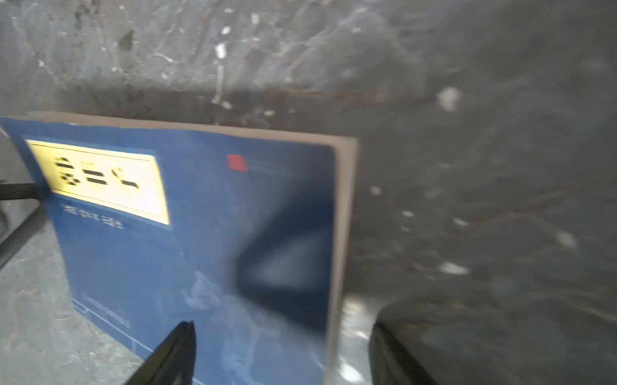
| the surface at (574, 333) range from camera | 8 centimetres |
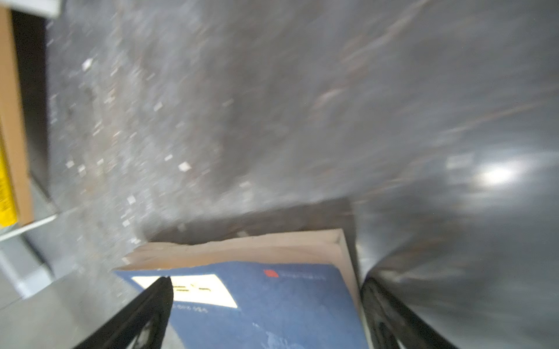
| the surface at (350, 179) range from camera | 8 centimetres |
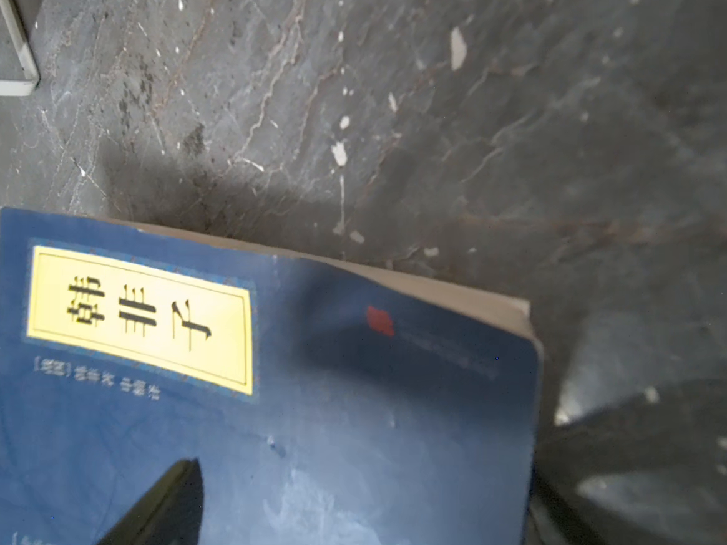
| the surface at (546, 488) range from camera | 9 centimetres |
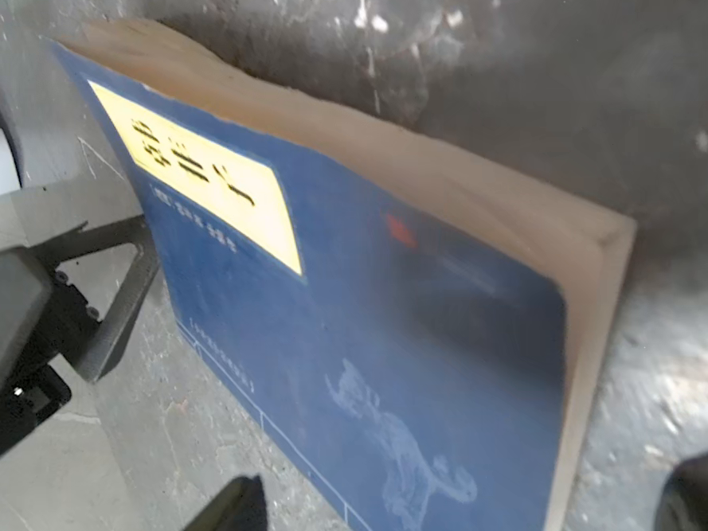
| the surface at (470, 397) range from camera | 10 centimetres |
